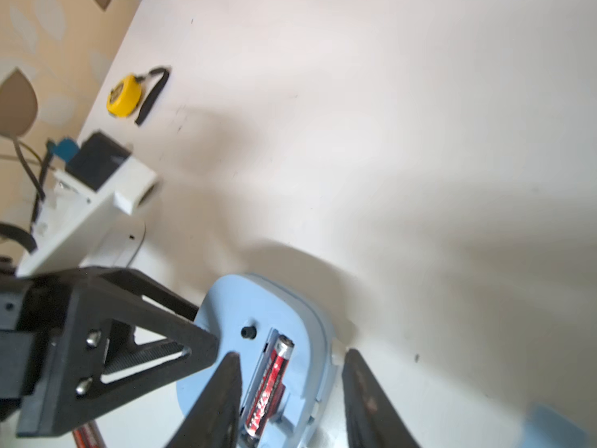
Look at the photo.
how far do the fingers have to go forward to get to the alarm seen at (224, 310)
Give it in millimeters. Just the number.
65
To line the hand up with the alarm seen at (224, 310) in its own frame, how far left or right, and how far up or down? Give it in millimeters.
left by 41 / down by 41
